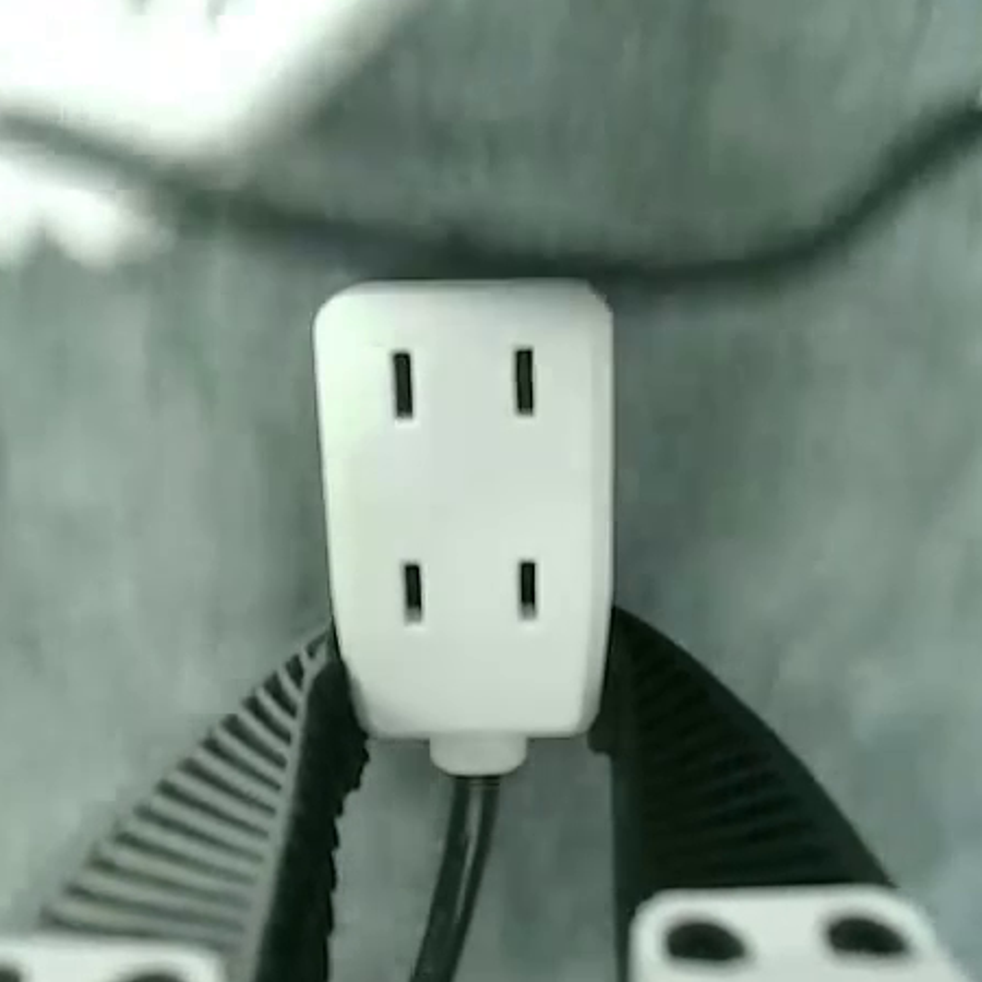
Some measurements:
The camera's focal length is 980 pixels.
Guess the length of the white outlet block at (465, 503). Round it.
-> 5 centimeters
The white outlet block at (465, 503) width?
(A) 6 centimeters
(B) 3 centimeters
-> B
